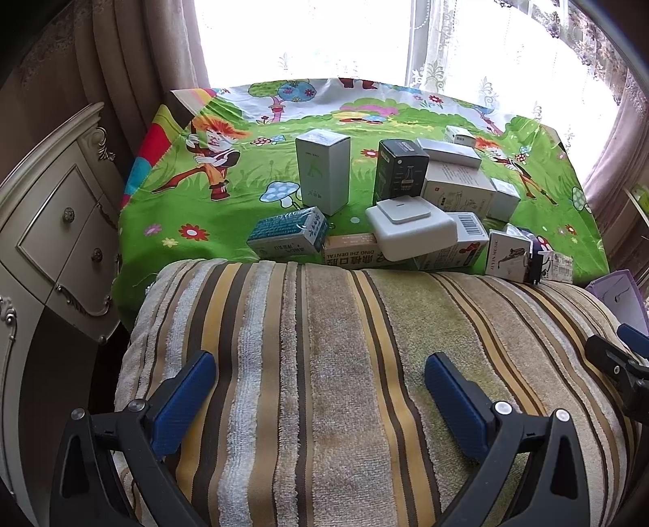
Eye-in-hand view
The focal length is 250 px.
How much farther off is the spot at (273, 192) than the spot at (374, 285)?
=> approx. 14.6 centimeters
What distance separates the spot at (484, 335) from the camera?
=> approx. 11.5 centimeters
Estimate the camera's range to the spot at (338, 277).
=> approx. 16.1 centimeters
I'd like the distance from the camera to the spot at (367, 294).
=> approx. 14.3 centimeters
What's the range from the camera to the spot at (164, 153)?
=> approx. 30.4 centimeters
